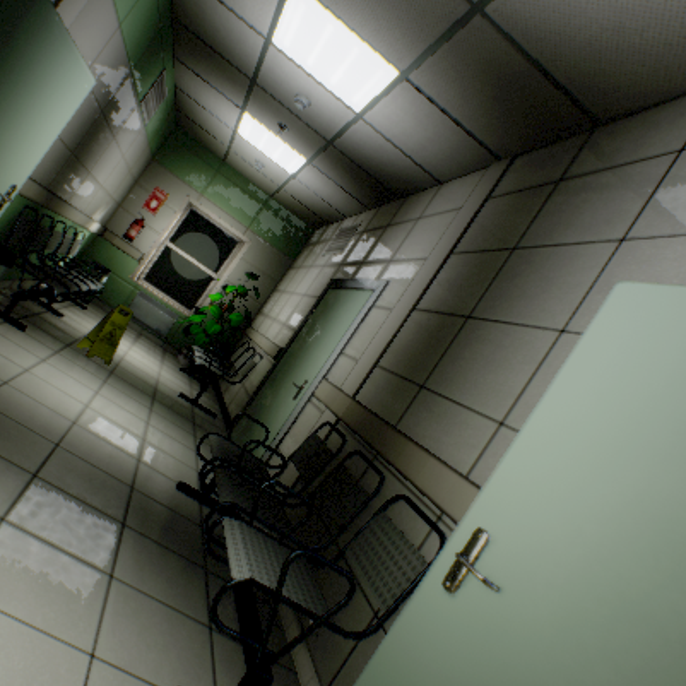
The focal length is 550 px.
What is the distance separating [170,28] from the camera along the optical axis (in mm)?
5437

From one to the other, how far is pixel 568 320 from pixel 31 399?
10.5ft

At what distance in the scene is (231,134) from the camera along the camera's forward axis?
7.59 metres

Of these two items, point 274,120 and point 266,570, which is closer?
point 266,570

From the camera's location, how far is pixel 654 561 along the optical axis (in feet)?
4.55

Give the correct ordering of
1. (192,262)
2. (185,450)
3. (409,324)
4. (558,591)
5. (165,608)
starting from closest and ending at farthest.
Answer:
(558,591) < (165,608) < (409,324) < (185,450) < (192,262)

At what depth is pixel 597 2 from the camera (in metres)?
2.54

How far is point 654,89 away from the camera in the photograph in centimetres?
282

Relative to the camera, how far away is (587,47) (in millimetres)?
2794

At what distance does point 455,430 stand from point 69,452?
85.6 inches

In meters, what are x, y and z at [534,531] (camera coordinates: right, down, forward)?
(0.55, 0.55, 1.68)

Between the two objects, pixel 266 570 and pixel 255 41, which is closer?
pixel 266 570

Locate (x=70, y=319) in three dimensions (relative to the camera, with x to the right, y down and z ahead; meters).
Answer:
(-3.42, -0.31, 6.57)

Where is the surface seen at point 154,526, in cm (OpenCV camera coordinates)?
(-104, 100, 295)

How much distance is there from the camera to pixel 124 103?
561 cm

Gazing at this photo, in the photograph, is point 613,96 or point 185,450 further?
point 185,450

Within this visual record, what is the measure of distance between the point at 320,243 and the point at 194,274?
2.47m

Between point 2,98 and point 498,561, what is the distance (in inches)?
134

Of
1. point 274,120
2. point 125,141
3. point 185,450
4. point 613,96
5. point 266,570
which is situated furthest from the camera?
point 125,141

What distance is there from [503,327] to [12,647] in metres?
2.44

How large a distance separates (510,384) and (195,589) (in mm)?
1783

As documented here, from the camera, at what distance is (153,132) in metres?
7.79

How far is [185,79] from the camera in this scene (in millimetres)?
6639
